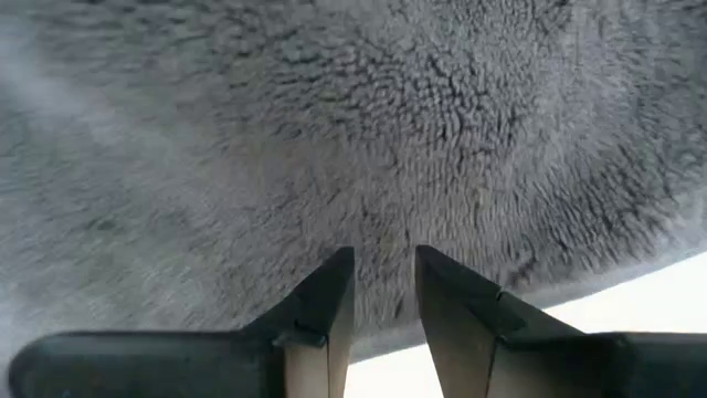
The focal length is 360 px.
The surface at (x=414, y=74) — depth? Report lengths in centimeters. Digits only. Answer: 10.8
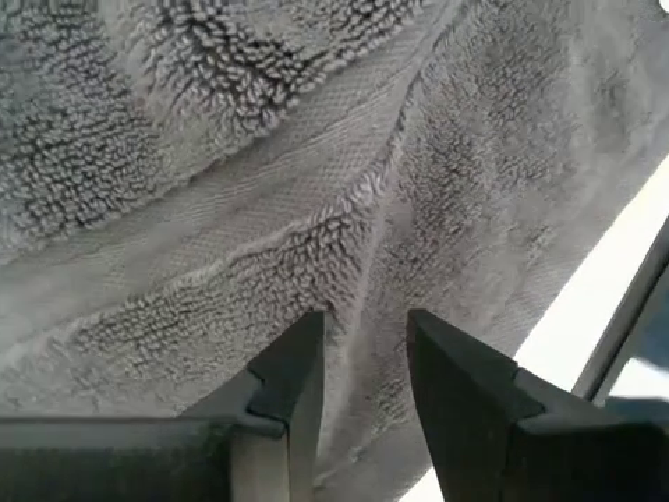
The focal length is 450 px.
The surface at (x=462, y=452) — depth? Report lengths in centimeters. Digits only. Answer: 7.4
